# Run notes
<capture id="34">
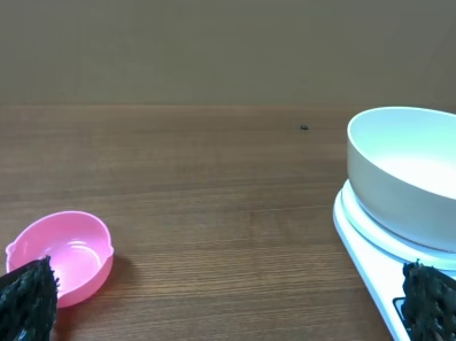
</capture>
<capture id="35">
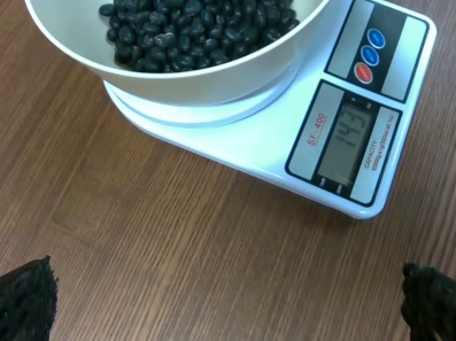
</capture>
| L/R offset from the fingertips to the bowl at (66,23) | 94 mm to the left. |
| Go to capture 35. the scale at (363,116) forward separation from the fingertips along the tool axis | 150 mm. |
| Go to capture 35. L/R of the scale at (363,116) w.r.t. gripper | Right. |
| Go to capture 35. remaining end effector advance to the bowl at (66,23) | 143 mm. |
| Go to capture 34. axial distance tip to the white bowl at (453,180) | 253 mm. |
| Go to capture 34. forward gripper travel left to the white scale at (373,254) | 172 mm. |
